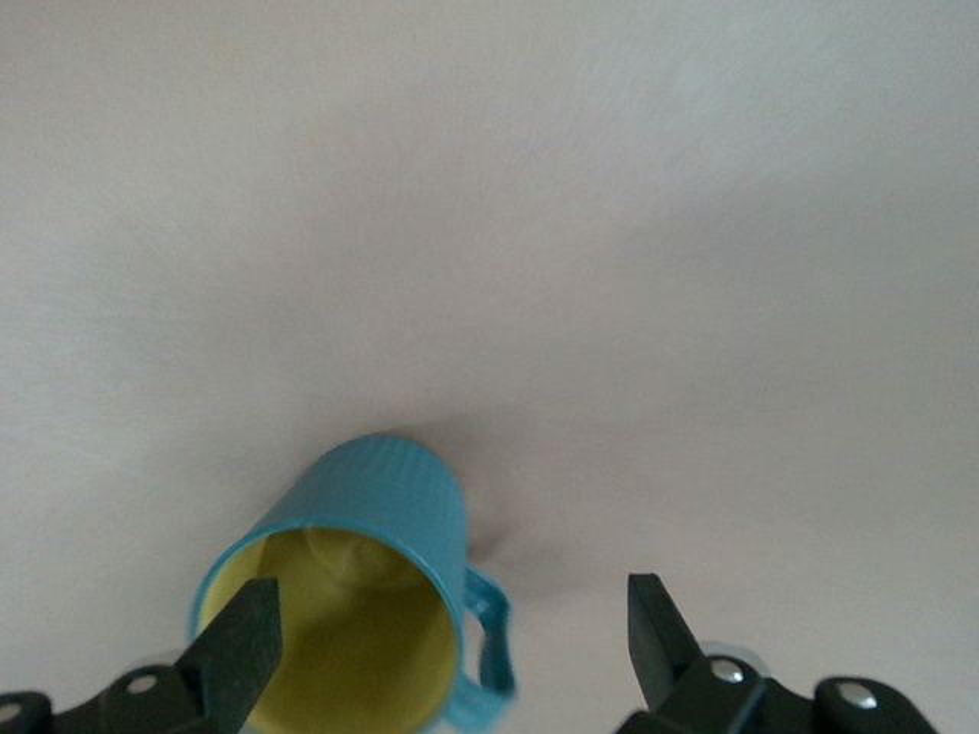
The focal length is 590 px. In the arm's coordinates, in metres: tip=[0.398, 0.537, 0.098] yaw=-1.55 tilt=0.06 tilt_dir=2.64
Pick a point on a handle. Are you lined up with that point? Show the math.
Handle: at (481, 707)
Where the gripper would land: (473, 464)
Offset right in the image ≈ 0.002 m
Offset up in the image ≈ -0.096 m
Image right, in the arm's axes = (cos(yaw), sin(yaw)) = (cos(-1.55), sin(-1.55)) = (0.021, -1.000)
Image up, in the arm's axes = (-sin(yaw), cos(yaw)) = (1.000, 0.021)
Move = offset right * image right + offset up * image up = 0.002 * (0.021, -1.000) + (-0.096) * (1.000, 0.021) = (-0.096, -0.004) m
Goal = tip + move = (0.398, 0.537) + (-0.096, -0.004) = (0.302, 0.533) m
Distance to move = sqrt((-0.096)^2 + (-0.004)^2) = 0.096 m
Lined up (within 0.02 m)? 0.096 >= 0.02, so no
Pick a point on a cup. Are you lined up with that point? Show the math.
Cup: at (392, 664)
Where the gripper would land: (473, 464)
Offset right in the image ≈ -0.030 m
Offset up in the image ≈ -0.063 m
Image right, in the arm's axes = (cos(yaw), sin(yaw)) = (cos(-1.55), sin(-1.55)) = (0.021, -1.000)
Image up, in the arm's axes = (-sin(yaw), cos(yaw)) = (1.000, 0.021)
Move = offset right * image right + offset up * image up = -0.030 * (0.021, -1.000) + (-0.063) * (1.000, 0.021) = (-0.064, 0.029) m
Goal = tip + move = (0.398, 0.537) + (-0.064, 0.029) = (0.334, 0.566) m
Distance to move = sqrt((-0.064)^2 + 0.029^2) = 0.070 m
Lined up (within 0.02 m)? 0.070 >= 0.02, so no
